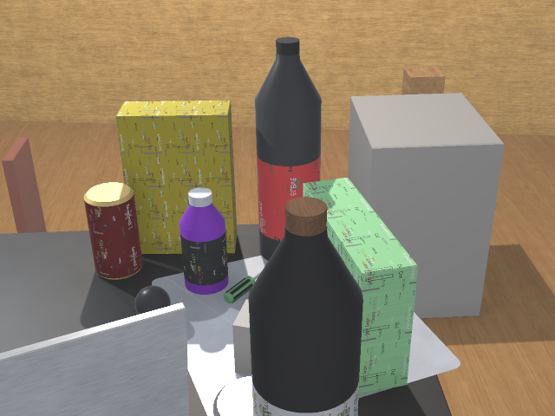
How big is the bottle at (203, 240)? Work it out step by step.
Actual span ≈ 14.5 cm
Edges: (200, 187), (206, 294)
Span in the image = √((206 − 200)² + (294 − 187)²) = 107 px
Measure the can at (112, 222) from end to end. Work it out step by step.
Actual span ≈ 13.3 cm
Edges: (107, 182), (119, 279)
Span in the image = √((119 − 107)² + (279 − 182)²) = 98 px
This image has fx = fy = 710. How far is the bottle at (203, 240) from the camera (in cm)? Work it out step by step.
Distance from the camera = focal length × actual span / span in the image = 710 × 14.5 / 107 = 96.2 cm
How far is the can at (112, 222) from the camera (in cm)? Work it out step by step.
Distance from the camera = focal length × actual span / span in the image = 710 × 13.3 / 98 = 96.4 cm
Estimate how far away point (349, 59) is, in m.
3.740
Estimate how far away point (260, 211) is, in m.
1.000
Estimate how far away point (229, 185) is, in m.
0.990
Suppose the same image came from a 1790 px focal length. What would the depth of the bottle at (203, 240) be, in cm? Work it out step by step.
Distance from the camera = focal length × actual span / span in the image = 1790 × 14.5 / 107 = 242.6 cm
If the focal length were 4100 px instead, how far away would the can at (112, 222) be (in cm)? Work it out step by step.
Distance from the camera = focal length × actual span / span in the image = 4100 × 13.3 / 98 = 556.4 cm
